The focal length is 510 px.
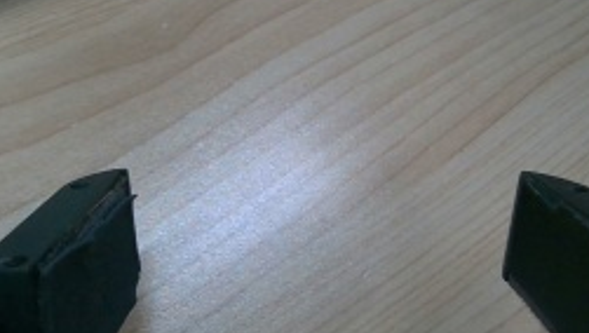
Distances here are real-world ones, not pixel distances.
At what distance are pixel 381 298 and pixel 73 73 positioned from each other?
97mm

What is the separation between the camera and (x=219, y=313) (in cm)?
11.3

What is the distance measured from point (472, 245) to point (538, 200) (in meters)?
0.047

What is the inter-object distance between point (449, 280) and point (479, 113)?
5.5 cm

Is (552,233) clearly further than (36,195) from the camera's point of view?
No

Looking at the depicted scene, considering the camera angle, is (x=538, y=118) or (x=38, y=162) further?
(x=538, y=118)

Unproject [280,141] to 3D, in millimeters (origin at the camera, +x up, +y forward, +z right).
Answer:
(6, 137, -4)

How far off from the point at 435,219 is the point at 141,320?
0.079 meters

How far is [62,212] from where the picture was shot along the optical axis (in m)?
0.079

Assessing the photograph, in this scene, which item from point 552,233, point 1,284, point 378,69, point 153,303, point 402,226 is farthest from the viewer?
point 378,69

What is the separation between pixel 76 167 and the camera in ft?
0.401

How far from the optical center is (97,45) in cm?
13.9

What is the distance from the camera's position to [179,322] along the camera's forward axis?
0.363 feet

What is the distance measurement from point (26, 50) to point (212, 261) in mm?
74

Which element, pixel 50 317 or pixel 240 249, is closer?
pixel 50 317

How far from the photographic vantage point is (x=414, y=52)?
0.162 metres

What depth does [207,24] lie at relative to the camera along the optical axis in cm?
15.0

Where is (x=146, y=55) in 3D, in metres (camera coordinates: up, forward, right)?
(0.030, 0.141, -0.040)

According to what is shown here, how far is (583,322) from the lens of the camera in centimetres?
8.0

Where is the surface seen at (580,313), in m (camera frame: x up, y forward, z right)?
(-0.024, 0.081, 0.046)

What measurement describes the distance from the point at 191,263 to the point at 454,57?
10.5 centimetres

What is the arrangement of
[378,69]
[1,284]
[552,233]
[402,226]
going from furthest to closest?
1. [378,69]
2. [402,226]
3. [552,233]
4. [1,284]

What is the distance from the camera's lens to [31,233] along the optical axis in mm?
73
